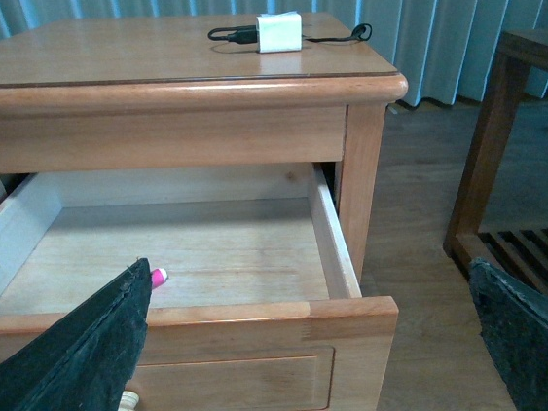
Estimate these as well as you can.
Gripper fingertips to the pink marker seen at 160,281, straight line: more than 710 millimetres?
Answer: no
In comparison to the pink marker seen at 160,281, how is the drawer seen at 262,323 placed relative to the camera: closer or farther?
Answer: closer
right or left: where does the drawer seen at 262,323 have to go to get to the pink marker seen at 160,281?
Answer: left
